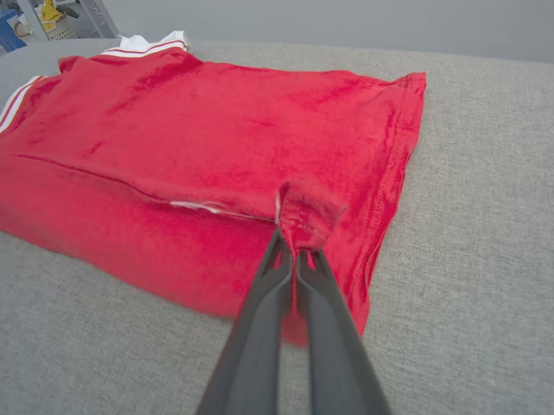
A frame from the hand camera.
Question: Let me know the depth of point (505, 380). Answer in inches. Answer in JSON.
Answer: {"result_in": 5.1}

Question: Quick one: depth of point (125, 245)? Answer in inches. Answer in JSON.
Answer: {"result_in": 7.1}

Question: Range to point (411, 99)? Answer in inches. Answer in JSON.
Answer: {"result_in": 9.0}

